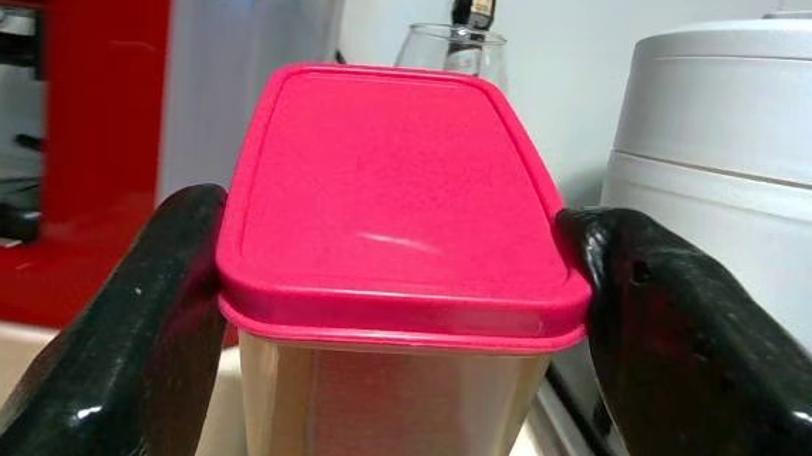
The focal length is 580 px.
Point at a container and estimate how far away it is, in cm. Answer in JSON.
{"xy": [403, 294], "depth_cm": 7.8}
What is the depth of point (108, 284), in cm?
6.7
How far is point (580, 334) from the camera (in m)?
0.08
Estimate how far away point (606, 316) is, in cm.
8.4
